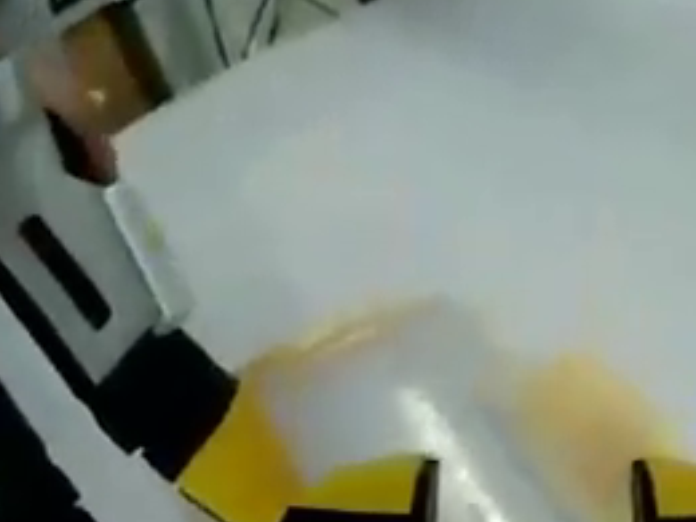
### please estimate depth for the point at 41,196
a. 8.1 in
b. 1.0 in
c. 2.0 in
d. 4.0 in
d

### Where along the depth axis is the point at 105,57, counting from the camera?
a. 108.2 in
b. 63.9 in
b

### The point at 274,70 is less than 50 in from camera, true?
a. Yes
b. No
a

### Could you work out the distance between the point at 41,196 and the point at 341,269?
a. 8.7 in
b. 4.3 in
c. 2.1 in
a

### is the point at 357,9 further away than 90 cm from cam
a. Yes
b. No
b

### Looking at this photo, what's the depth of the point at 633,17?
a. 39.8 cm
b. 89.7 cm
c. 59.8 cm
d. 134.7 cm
a

